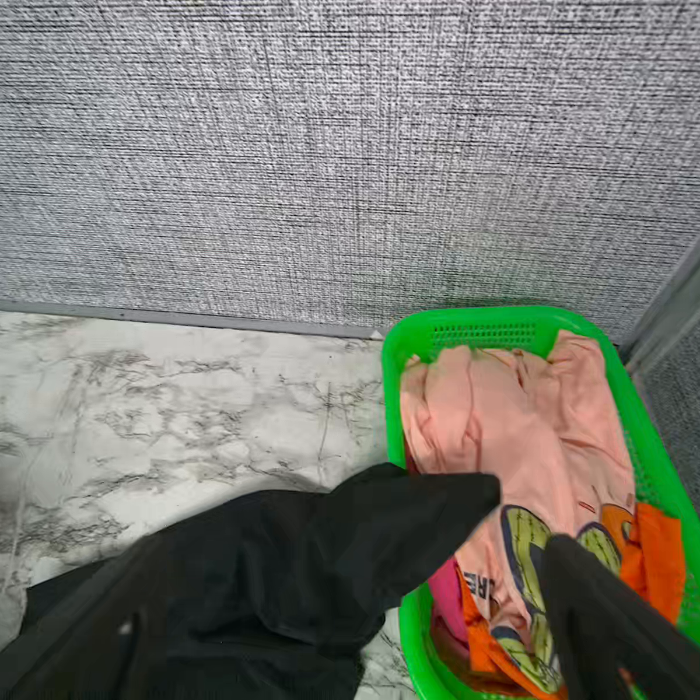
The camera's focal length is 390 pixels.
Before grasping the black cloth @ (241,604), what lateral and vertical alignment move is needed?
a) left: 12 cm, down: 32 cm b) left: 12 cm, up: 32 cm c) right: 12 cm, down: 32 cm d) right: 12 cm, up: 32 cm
a) left: 12 cm, down: 32 cm
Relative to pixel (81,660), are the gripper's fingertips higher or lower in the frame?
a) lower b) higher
b) higher
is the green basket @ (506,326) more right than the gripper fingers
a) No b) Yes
b) Yes
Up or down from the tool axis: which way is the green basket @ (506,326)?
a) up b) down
b) down
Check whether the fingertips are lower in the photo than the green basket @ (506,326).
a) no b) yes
b) yes
